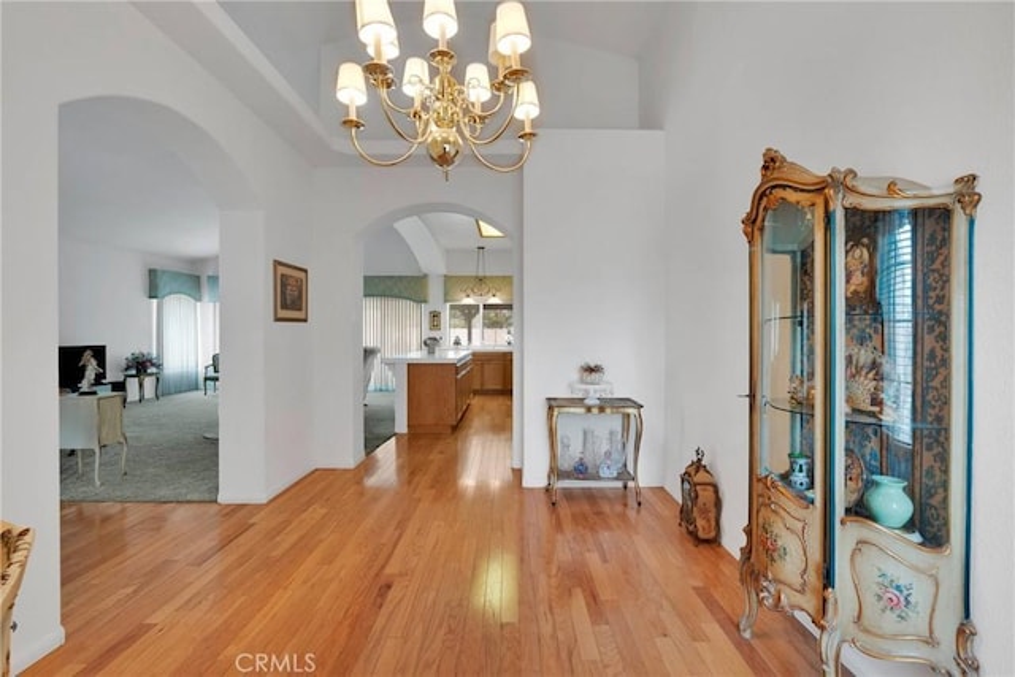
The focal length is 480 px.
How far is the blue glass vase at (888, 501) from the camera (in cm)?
152.3
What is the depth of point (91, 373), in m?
4.414
